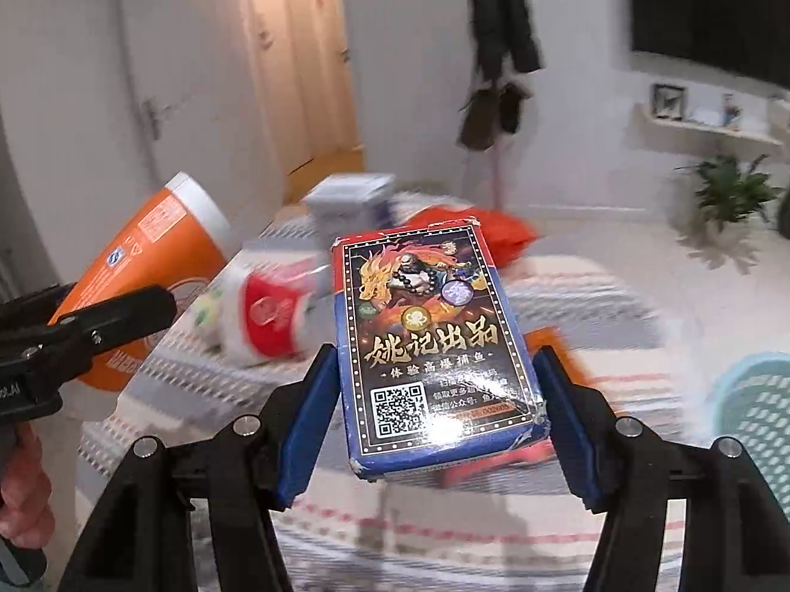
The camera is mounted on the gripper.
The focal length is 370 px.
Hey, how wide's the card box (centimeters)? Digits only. 5.5
